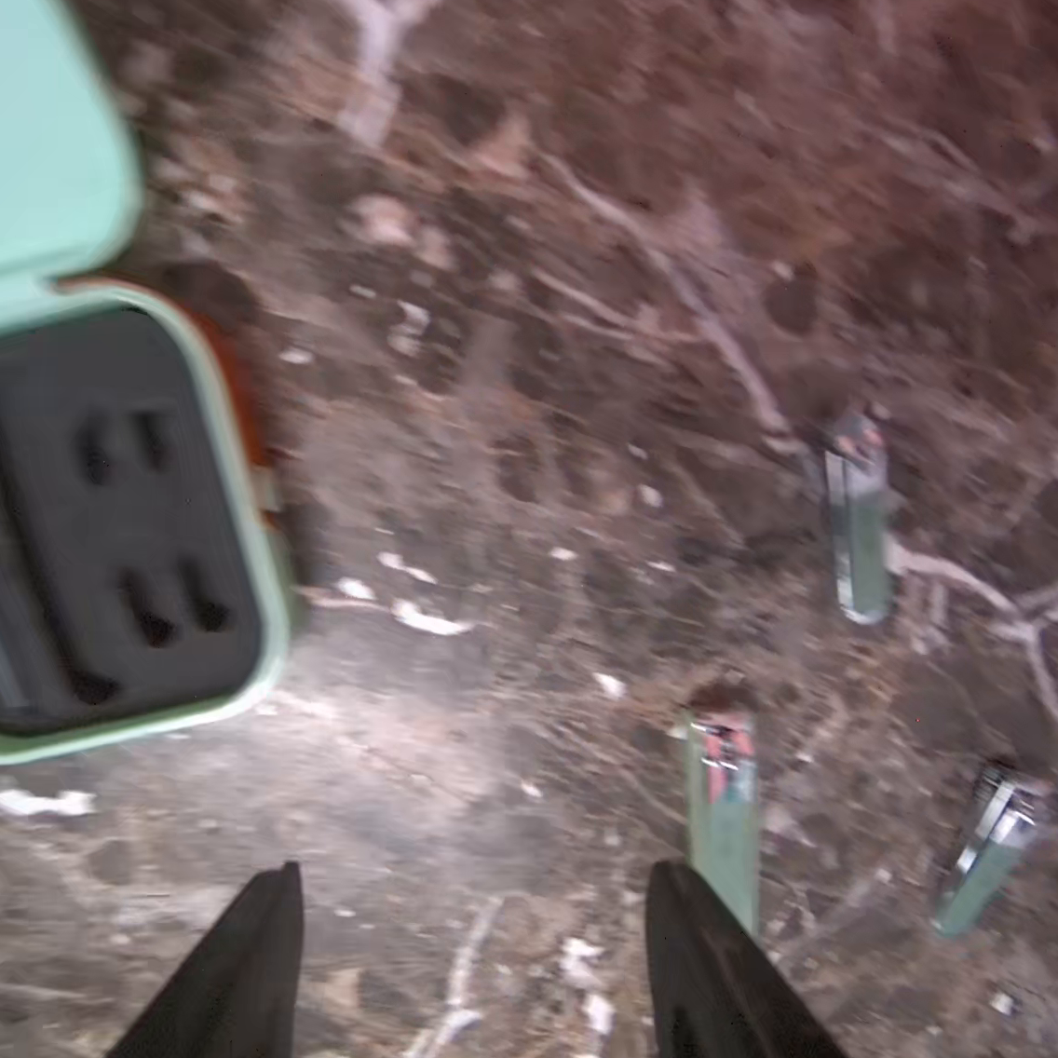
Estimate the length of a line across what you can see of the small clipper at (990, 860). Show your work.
Real span: about 5.2 cm
Edge pixels: (966, 931), (1019, 777)
Span in the image = sqrt((1019 - 966)^2 + (931 - 777)^2) = 163 px
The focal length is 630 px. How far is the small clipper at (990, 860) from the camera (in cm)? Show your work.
Depth = focal length * real span / span in the image = 630 * 5.2 / 163 = 20.1 cm
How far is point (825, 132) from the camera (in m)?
0.16
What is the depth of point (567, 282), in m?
0.17
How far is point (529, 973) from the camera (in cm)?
20.9
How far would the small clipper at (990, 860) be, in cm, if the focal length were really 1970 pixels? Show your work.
Depth = focal length * real span / span in the image = 1970 * 5.2 / 163 = 62.8 cm
